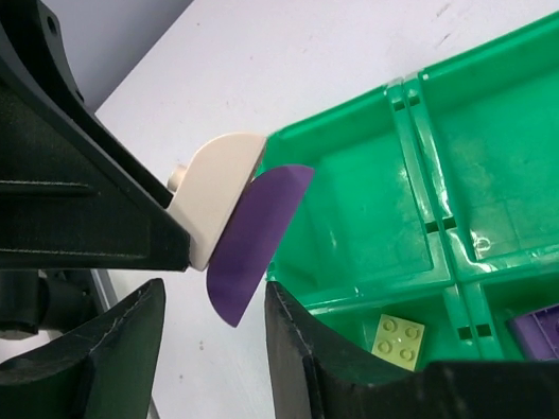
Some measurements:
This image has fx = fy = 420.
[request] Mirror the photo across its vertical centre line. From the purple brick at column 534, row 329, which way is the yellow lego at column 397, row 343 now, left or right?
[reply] right
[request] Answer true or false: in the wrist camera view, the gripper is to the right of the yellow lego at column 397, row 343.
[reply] false
